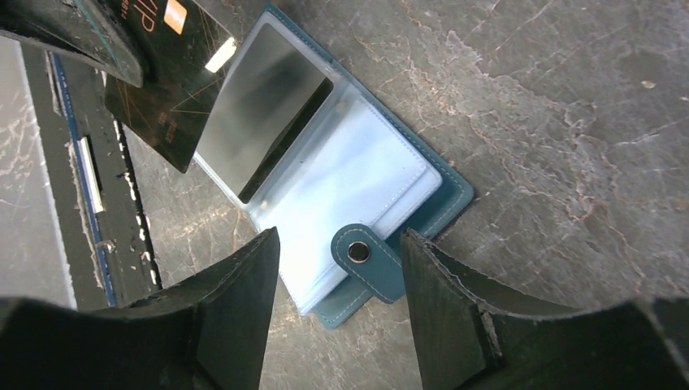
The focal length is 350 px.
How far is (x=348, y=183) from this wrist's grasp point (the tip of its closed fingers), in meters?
0.03

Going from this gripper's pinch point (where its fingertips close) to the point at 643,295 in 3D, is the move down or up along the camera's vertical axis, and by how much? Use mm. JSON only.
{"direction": "down", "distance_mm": 20}

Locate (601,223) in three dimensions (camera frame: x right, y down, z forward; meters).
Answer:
(0.099, 0.011, 0.133)

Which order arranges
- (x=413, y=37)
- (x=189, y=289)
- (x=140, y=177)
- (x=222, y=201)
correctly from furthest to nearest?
(x=140, y=177)
(x=222, y=201)
(x=413, y=37)
(x=189, y=289)

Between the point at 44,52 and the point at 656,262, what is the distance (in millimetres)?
470

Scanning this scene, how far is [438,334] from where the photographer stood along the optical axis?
0.10m

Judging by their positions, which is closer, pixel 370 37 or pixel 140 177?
pixel 370 37

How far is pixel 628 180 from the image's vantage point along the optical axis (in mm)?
129

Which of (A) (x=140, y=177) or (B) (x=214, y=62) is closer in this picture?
(B) (x=214, y=62)

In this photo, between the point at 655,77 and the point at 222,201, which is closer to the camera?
the point at 655,77

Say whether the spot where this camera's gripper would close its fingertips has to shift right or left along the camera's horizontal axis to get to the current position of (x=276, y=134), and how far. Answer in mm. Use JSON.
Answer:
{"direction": "left", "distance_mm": 34}

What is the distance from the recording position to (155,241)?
263mm

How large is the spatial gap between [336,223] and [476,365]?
0.345ft

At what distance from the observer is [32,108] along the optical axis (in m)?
0.34

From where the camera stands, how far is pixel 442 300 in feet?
0.30

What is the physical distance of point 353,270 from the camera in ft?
0.48

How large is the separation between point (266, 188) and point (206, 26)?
90 millimetres

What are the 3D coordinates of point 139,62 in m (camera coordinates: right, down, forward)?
(-0.085, -0.055, 0.145)

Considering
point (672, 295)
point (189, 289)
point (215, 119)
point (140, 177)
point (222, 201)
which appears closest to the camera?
point (189, 289)

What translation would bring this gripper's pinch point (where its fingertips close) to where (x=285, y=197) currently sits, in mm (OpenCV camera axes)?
(-29, -16, 40)

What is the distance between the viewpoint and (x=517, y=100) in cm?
14.6

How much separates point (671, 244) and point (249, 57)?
202mm

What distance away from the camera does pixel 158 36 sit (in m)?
0.14

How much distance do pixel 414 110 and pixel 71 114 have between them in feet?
1.04

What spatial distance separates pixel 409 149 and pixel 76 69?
1.060 ft

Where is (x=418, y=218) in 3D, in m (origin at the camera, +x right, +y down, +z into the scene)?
(0.034, 0.010, 0.157)

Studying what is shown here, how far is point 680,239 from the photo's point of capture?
12.2 cm
